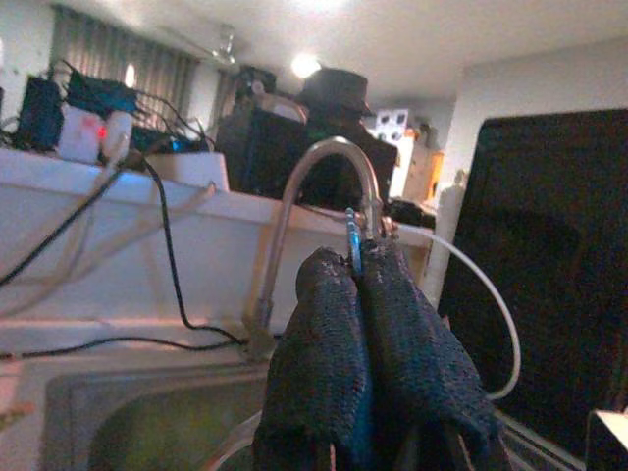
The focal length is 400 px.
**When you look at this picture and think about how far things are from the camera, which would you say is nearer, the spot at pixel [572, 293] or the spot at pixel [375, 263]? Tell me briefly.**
The spot at pixel [375, 263], by the look of it.

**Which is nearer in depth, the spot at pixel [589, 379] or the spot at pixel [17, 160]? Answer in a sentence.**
The spot at pixel [17, 160] is nearer.

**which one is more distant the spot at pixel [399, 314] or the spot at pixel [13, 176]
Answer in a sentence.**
I think the spot at pixel [13, 176].

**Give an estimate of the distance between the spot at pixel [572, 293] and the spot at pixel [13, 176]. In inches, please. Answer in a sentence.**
They're about 27.7 inches apart.

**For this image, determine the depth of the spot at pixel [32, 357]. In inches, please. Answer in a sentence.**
The depth is 18.4 inches.

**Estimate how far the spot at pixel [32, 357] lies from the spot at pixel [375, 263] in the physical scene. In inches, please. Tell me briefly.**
About 21.3 inches, straight-line.

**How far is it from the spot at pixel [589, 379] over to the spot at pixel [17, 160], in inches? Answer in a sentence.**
I'd say 29.3 inches.

